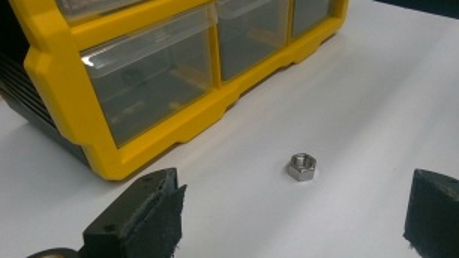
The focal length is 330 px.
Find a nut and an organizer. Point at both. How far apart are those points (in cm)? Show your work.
Nut: at (300, 167), depth: about 27.2 cm
Organizer: at (60, 71), depth: about 18.1 cm
Offset across the image: about 15.4 cm
Depth offset = 27.2 - 18.1 = 9.1 cm
Straight-line distance = sqrt(offset across the image^2 + depth offset^2) = sqrt(15.4^2 + 9.1^2) = 17.9 cm
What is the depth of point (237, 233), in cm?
23.4
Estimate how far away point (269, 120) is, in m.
0.325
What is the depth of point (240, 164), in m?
0.282
